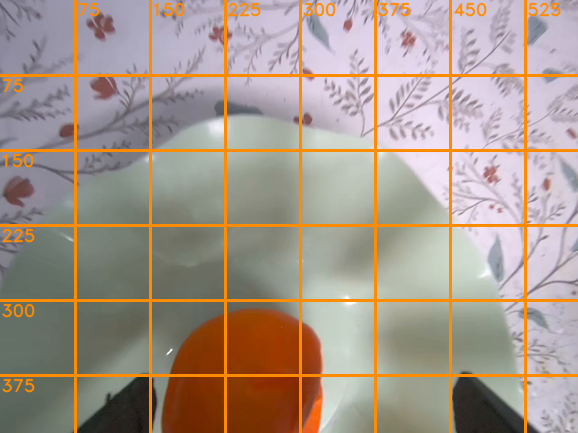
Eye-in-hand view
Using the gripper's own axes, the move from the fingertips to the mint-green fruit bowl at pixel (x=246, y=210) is 2.8 centimetres to the left, 2.1 centimetres up and 8.0 centimetres forward.
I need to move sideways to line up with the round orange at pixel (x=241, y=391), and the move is 2.2 centimetres to the left.
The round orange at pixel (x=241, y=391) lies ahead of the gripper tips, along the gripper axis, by 1.2 centimetres.
